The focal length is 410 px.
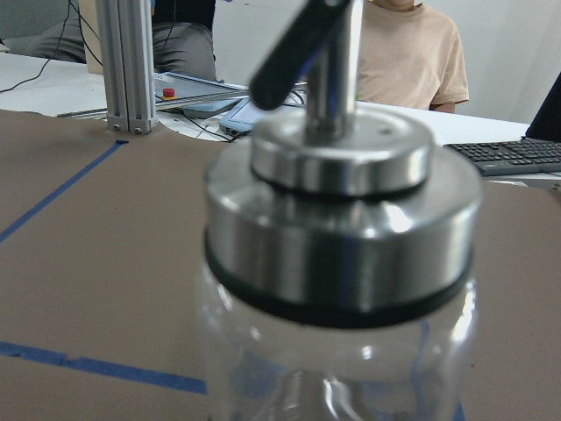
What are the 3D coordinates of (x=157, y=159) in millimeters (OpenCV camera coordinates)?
(-166, -67, 543)

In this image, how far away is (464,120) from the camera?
116.4cm

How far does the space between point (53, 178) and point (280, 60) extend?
1.224ft

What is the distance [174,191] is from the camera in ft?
1.564

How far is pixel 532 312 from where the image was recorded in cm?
35.8

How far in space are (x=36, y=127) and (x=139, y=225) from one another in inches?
12.32

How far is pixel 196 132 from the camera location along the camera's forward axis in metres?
0.874

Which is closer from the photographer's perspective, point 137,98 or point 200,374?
point 200,374

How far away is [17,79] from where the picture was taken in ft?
3.640

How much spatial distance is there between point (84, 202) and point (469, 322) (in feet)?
1.298

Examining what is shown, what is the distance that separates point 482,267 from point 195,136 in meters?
0.630

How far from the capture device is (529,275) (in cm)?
40.4

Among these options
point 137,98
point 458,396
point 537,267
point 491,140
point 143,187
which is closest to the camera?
point 458,396

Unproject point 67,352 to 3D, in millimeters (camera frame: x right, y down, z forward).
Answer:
(-147, 98, 278)

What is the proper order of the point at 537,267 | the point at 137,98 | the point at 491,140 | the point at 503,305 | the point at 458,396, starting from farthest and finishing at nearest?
1. the point at 491,140
2. the point at 137,98
3. the point at 537,267
4. the point at 503,305
5. the point at 458,396

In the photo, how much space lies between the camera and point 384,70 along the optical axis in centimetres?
132.6

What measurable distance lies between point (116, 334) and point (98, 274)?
7.2 cm

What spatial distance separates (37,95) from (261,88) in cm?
102.1

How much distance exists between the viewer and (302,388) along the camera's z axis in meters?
0.231

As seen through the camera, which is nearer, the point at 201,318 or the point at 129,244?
the point at 201,318

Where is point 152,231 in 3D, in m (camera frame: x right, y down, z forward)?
(-0.130, 0.022, 0.407)

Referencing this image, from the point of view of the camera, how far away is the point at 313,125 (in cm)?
31.2

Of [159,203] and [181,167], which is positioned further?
[181,167]
